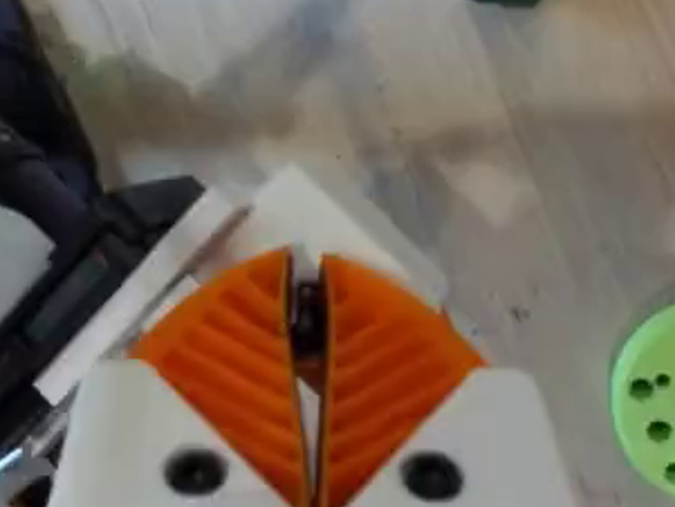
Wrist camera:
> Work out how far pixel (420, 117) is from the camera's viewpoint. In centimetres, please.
About 36.7 centimetres from the camera.
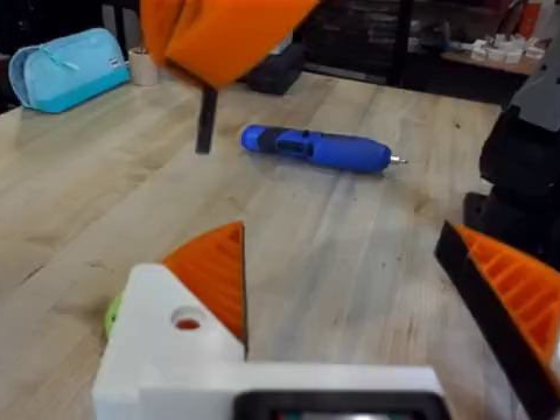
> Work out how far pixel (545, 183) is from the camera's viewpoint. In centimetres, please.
About 38.3 centimetres from the camera.
